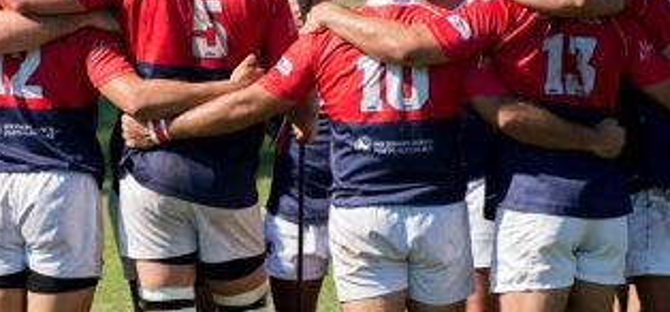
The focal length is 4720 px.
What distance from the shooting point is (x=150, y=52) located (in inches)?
631

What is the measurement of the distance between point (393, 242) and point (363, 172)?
28 cm

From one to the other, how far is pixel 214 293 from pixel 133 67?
1.16m

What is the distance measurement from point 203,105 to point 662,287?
6.02 feet

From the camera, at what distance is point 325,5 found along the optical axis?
16.1 metres

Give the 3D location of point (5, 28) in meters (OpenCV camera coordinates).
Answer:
(-1.09, -0.42, 15.59)

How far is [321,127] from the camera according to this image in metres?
19.0

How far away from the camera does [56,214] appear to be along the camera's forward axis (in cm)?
1580

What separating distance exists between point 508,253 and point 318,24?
1.00 m

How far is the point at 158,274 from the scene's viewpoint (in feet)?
53.3

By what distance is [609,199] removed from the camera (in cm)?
1585

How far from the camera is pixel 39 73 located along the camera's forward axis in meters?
15.9

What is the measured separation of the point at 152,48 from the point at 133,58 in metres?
0.12

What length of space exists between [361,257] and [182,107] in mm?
790

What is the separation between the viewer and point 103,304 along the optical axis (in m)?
28.9

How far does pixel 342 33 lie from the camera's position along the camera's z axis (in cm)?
1565

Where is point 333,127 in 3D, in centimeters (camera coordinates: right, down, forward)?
(0, -10, 1619)

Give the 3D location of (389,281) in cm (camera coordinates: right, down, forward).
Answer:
(18, 42, 1599)
